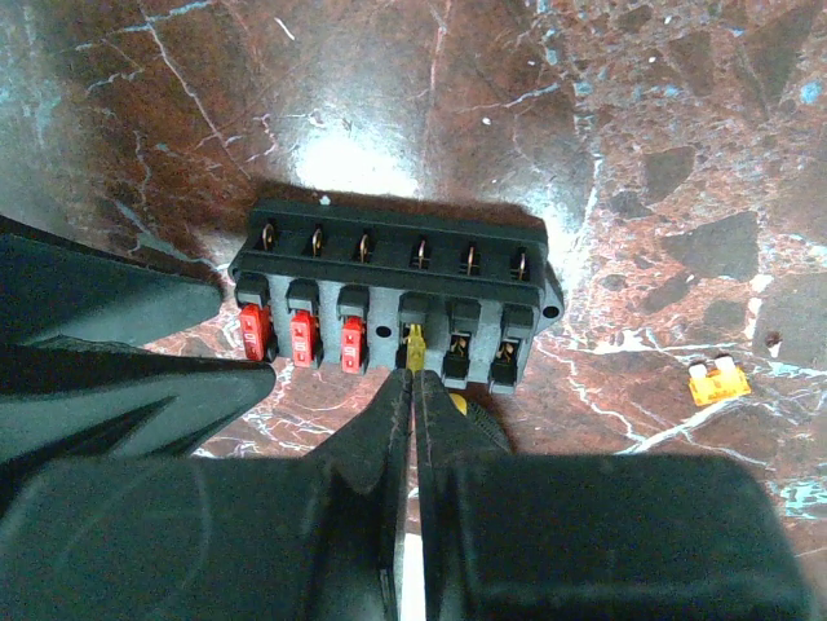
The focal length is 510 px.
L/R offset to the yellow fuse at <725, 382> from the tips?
right 11.8 cm

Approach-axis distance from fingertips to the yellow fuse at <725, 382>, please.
~1.7 cm

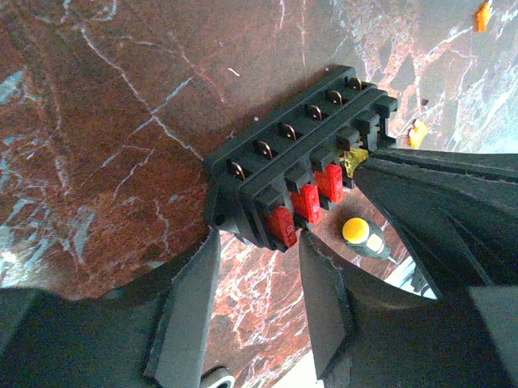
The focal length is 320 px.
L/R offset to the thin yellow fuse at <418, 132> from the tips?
right 13.0 cm

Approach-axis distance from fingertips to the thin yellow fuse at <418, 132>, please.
~11.3 cm

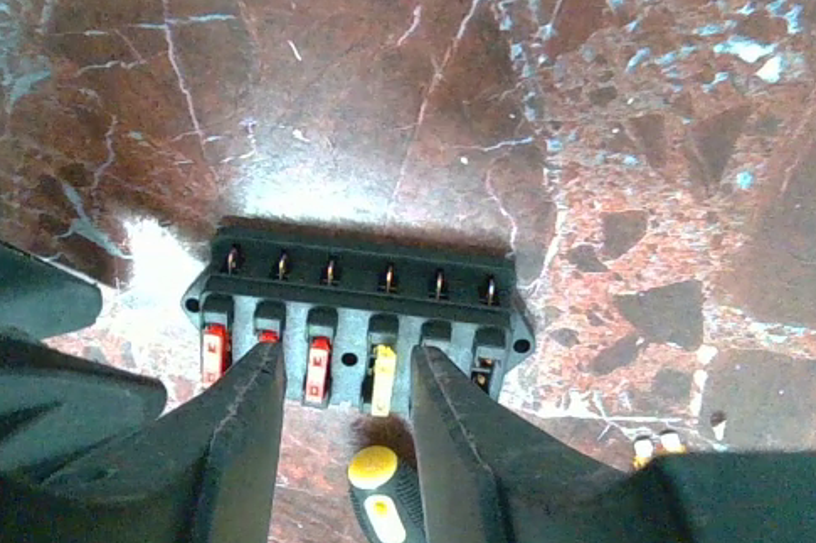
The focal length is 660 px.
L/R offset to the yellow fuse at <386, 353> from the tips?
right 1.5 cm

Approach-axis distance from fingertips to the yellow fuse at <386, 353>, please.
~1.7 cm

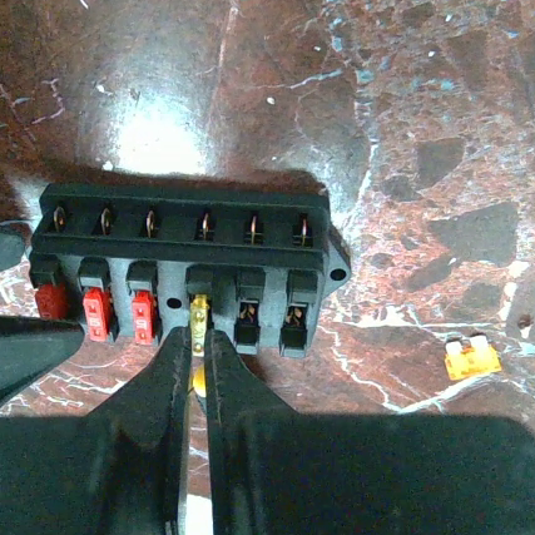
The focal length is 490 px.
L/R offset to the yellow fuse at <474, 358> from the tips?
right 11.0 cm

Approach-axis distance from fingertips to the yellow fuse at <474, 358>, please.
~1.5 cm

